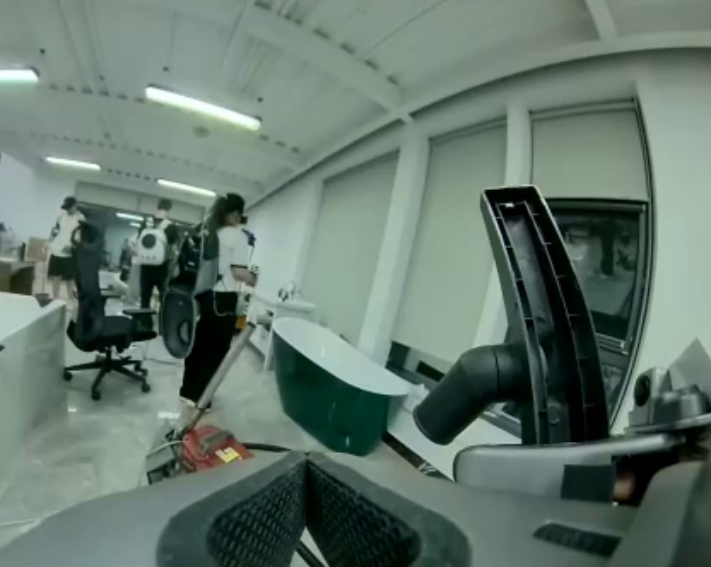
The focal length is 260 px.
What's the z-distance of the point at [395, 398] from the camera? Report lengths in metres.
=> 1.48m
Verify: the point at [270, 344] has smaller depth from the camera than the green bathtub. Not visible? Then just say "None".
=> no
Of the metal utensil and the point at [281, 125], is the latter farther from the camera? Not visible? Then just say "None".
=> None
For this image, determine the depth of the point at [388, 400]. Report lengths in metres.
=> 1.45m
